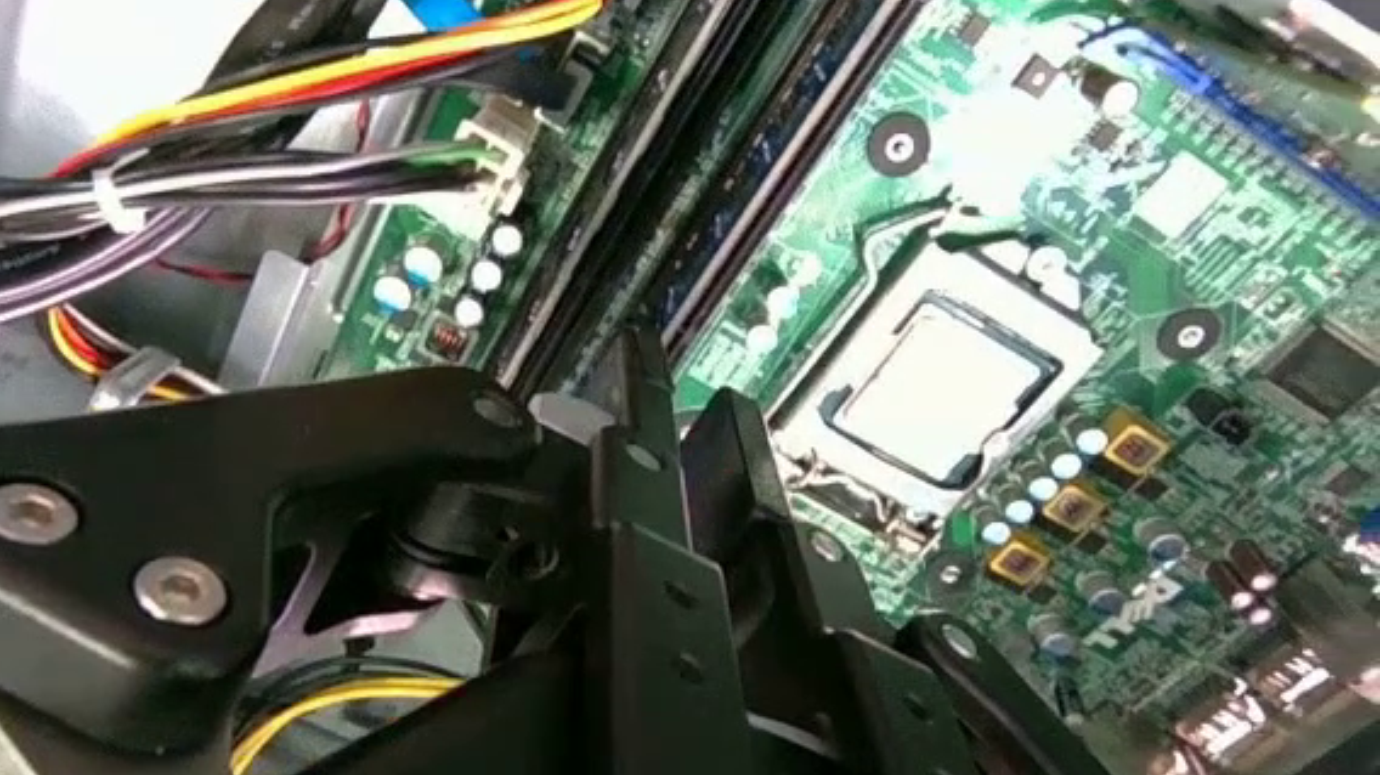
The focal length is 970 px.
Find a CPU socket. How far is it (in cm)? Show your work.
Position in the image: (956, 360)
Endpoints: (851, 474), (1022, 279)
Span in the image = √((1022 - 851)² + (474 - 279)²) = 259 px
Real span ≈ 5.4 cm
Distance from the camera = focal length × real span / span in the image = 970 × 5.4 / 259 = 20.2 cm
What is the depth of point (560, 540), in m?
0.112
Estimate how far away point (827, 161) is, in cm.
18.5
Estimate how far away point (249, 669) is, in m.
0.073
